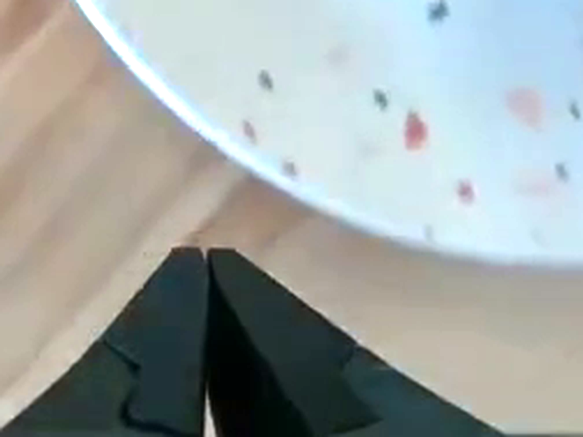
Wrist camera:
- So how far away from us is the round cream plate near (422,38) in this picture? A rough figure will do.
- It's roughly 126 mm from the lens.
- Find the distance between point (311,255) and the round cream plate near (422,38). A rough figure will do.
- My estimate is 44 mm.
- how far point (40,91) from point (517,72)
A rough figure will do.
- Close to 80 mm.
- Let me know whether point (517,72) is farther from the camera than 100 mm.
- yes
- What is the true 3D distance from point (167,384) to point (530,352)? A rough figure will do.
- About 108 mm.
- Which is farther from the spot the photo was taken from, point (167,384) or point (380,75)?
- Point (380,75) is farther.
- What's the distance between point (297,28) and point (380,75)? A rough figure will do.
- Somewhere around 15 mm.
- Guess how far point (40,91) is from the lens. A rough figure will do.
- Maybe 124 mm.
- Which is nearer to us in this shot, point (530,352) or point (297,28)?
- I'd say point (297,28).
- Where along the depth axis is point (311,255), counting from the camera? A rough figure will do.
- About 143 mm.
